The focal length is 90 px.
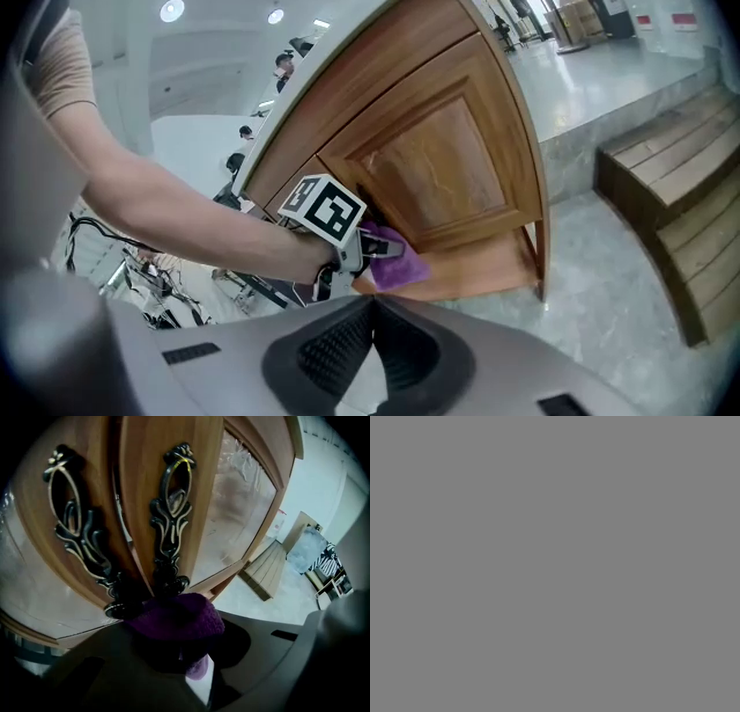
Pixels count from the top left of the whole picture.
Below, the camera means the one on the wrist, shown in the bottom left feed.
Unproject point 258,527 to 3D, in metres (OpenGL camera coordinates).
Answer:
(0.151, 0.079, -0.148)

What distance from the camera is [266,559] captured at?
32.62 inches

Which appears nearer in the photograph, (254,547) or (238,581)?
(254,547)

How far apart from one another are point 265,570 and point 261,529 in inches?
32.52

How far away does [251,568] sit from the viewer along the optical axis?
697 millimetres

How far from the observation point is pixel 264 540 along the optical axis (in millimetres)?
998

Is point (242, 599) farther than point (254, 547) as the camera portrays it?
Yes

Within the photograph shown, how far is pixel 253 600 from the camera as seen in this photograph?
58.9 centimetres

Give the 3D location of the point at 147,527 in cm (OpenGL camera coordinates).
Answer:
(-3.2, 3.0, -6.3)

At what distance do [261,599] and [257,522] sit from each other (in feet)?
2.511

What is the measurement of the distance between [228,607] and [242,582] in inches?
11.31

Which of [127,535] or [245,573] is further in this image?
[245,573]

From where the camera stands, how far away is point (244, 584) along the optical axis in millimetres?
685

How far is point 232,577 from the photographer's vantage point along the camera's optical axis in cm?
32.3

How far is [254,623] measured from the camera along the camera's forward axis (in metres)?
0.063

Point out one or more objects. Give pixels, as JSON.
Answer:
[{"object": "cabinet doors", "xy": [205, 492]}, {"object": "cloth", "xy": [177, 623]}]

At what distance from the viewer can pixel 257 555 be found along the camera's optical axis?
681 mm
